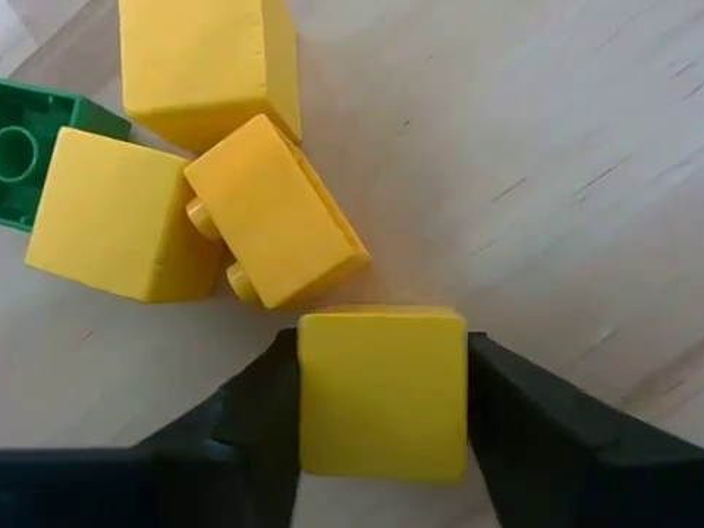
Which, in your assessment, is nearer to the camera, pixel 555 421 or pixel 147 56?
pixel 555 421

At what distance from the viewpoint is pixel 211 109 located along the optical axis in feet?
0.303

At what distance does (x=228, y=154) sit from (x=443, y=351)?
53 mm

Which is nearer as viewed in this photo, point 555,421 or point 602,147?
point 555,421

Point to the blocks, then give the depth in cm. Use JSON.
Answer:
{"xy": [382, 390], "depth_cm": 8.4}

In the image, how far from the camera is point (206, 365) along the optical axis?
0.399 feet

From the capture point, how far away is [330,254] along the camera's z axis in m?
0.086

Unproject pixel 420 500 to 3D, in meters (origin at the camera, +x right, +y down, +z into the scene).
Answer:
(0.016, 0.057, 0.114)

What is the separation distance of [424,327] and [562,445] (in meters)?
0.029

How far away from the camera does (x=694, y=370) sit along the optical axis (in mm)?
106

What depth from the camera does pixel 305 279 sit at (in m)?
0.086

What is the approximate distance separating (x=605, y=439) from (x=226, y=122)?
0.085 metres

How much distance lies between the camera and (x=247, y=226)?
0.088m

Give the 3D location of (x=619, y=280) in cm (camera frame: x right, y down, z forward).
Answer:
(6.1, 0.4, 10.9)

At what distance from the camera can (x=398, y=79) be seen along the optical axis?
4.58 inches

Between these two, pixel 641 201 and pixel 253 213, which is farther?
pixel 641 201

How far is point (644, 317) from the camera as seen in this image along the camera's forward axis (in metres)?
0.108

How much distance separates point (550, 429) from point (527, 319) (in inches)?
1.89
